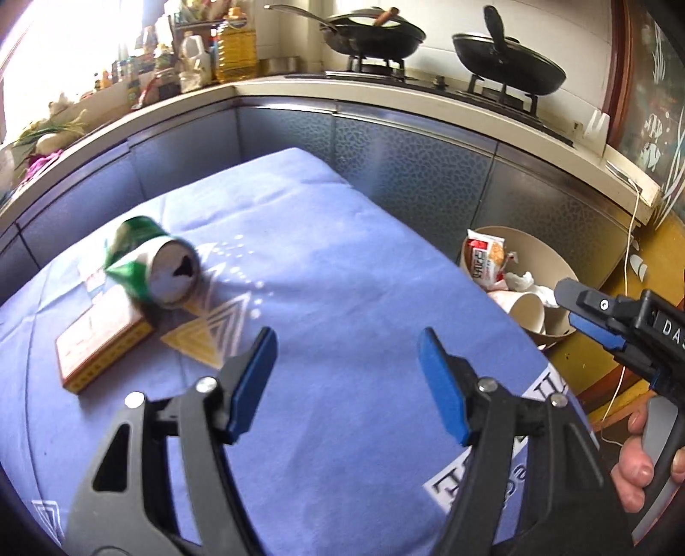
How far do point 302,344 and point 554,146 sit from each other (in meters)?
0.501

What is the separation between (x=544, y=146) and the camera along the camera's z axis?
33.0 centimetres

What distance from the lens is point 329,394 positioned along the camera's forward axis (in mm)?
165

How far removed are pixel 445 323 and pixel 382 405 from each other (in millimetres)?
82

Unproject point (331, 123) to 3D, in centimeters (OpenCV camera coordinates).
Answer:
(-3.7, -35.9, 57.1)

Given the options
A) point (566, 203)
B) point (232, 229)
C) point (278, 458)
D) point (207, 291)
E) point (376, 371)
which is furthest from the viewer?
point (566, 203)

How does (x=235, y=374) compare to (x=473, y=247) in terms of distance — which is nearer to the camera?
(x=235, y=374)

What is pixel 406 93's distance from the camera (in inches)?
16.50

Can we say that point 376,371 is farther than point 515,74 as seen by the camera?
No

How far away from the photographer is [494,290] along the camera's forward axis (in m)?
0.335

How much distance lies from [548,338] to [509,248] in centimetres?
20.2

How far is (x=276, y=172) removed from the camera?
346 millimetres

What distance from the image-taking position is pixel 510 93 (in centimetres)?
52.8

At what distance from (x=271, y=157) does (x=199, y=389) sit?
1.289 ft

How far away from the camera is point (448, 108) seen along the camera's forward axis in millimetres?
396

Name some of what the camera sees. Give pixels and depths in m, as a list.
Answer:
- crushed green can (154, 267): 0.154 m
- trash bin (552, 257): 0.341 m
- blue-clothed table (343, 278): 0.218 m

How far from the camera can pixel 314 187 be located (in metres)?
0.317

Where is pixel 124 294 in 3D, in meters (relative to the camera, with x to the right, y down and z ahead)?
(-0.198, 0.021, 0.173)
